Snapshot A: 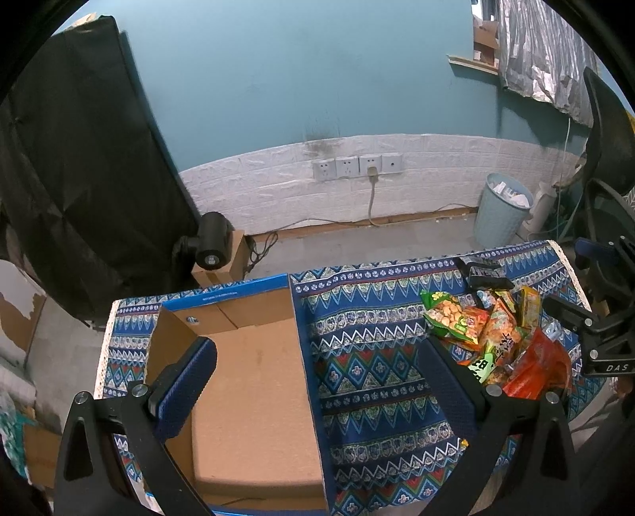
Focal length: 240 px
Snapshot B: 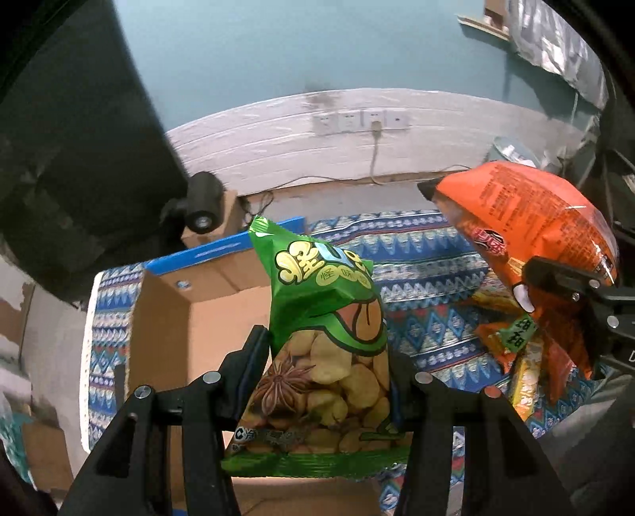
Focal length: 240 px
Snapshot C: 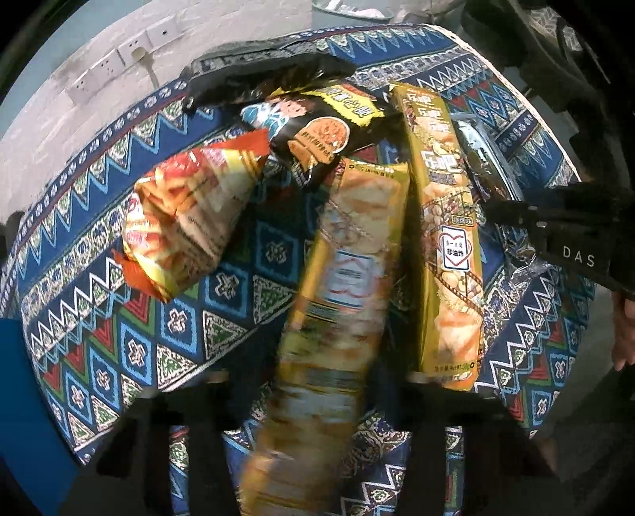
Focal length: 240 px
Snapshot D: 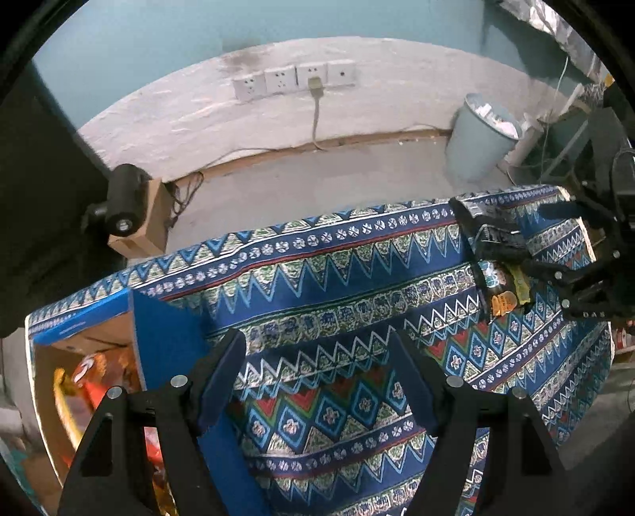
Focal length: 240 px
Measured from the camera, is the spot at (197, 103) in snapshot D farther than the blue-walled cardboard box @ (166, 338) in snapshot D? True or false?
True.
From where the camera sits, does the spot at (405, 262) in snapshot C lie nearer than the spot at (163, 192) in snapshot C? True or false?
False.
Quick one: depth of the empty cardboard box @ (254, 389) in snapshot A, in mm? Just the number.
341
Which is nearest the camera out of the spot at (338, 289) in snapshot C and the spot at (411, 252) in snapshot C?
spot at (338, 289) in snapshot C
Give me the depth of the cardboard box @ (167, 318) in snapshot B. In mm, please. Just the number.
284
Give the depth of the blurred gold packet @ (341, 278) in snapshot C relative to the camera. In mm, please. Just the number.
107
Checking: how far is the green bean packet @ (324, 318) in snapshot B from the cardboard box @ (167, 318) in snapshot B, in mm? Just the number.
288
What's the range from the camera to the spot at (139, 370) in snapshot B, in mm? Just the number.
200
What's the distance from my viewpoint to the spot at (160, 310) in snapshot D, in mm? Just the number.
159
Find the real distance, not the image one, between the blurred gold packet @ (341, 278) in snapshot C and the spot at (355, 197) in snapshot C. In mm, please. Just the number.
41
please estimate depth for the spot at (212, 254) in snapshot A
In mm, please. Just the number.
810
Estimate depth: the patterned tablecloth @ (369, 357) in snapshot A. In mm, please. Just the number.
333
